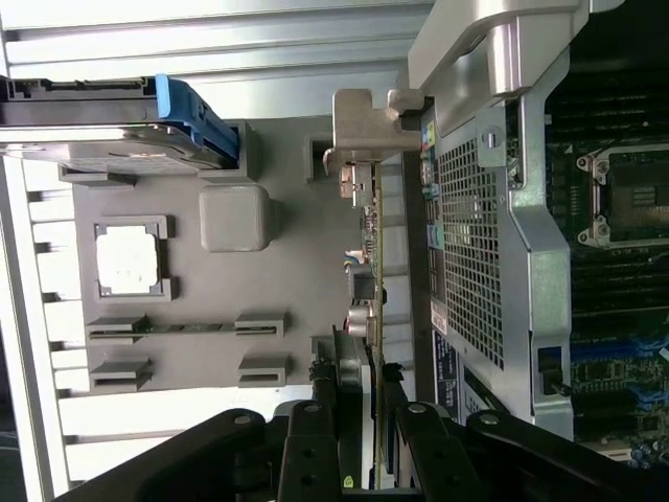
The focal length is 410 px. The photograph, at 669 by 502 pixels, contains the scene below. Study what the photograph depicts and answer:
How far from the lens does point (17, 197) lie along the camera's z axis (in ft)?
1.04

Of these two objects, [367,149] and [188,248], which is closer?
[367,149]

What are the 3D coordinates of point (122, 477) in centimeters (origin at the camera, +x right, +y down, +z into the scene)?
(-4.0, 4.2, 7.8)

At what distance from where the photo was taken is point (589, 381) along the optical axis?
32.1 centimetres

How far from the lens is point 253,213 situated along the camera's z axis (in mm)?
178

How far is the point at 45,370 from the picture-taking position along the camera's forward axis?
0.33 metres

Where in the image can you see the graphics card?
(377,261)

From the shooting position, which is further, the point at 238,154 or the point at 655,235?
the point at 655,235

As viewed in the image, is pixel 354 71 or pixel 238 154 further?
pixel 354 71

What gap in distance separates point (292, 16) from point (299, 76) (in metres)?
0.04

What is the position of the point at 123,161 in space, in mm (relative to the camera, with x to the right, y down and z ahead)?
(-117, -53, 229)

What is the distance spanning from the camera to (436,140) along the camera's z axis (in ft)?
0.88

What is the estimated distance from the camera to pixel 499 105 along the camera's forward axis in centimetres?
16.9

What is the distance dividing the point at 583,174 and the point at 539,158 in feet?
0.55

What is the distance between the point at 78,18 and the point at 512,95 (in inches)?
12.67

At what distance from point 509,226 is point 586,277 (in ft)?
0.61

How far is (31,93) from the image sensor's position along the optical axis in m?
0.16

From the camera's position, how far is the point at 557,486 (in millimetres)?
85
